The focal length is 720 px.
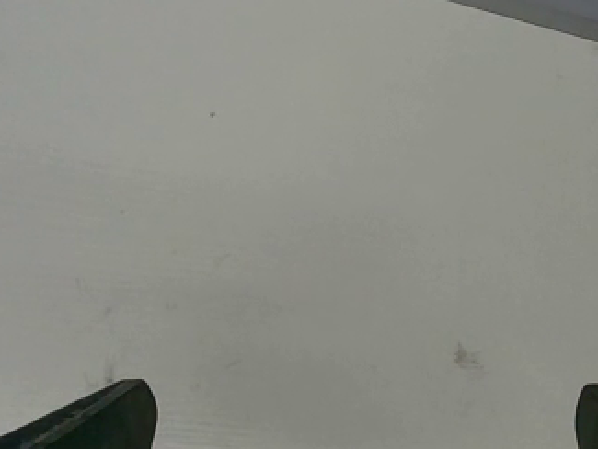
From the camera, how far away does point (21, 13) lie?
0.421 metres

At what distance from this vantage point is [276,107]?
17.26 inches

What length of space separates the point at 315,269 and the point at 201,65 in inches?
5.39

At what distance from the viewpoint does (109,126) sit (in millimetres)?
407

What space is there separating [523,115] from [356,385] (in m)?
0.230

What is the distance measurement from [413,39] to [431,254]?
0.504ft

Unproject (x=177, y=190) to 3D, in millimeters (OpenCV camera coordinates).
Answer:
(-64, -17, 401)

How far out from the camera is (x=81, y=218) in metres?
0.381

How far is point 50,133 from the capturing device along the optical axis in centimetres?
39.7

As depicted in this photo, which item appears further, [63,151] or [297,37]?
[297,37]

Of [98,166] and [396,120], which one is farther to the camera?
[396,120]

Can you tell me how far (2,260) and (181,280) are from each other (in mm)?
83

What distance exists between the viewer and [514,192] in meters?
0.459

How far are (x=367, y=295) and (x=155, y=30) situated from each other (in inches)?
7.64

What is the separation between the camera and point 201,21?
450mm

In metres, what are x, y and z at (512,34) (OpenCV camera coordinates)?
(0.152, -0.135, 0.515)

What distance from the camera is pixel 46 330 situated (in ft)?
1.160

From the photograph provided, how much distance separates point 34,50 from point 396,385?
0.264 metres

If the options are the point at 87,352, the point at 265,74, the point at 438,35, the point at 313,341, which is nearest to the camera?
the point at 87,352

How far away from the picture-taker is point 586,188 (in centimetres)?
47.5

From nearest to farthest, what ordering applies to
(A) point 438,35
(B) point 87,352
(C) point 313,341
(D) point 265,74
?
(B) point 87,352 → (C) point 313,341 → (D) point 265,74 → (A) point 438,35

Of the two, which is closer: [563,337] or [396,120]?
[563,337]

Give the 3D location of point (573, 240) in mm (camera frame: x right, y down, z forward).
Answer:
(179, 9, 455)
